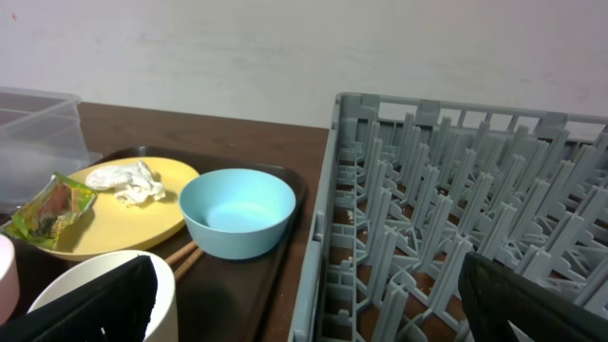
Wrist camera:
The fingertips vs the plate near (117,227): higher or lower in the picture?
lower
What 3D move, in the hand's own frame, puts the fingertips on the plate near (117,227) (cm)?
left by 20, down by 13, forward by 21
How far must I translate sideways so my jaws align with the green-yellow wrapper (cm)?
left by 27
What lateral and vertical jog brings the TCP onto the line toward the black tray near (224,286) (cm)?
left by 7, down by 14
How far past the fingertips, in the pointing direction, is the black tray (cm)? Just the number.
14
